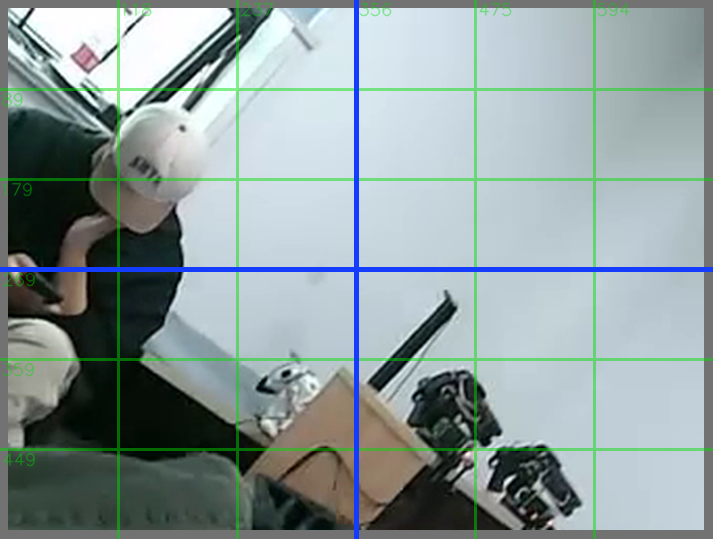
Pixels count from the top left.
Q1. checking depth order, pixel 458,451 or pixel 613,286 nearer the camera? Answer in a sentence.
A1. When pixel 458,451 and pixel 613,286 are compared by distance to the camera, the closer is pixel 458,451.

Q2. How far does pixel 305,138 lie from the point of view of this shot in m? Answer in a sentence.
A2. Seen from the camera, pixel 305,138 lies at a depth of 2.55 m.

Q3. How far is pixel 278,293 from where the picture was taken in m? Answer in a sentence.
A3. Pixel 278,293 lies at roughly 2.67 m from the camera.

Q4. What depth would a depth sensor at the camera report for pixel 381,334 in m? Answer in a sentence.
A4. Pixel 381,334 appears at a camera distance of 2.86 m.

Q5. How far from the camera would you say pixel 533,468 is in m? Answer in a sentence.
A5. In camera coordinates, pixel 533,468 has a depth of 2.25 m.

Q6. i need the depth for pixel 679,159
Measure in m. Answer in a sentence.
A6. Pixel 679,159 has a depth from the camera of 3.08 m.

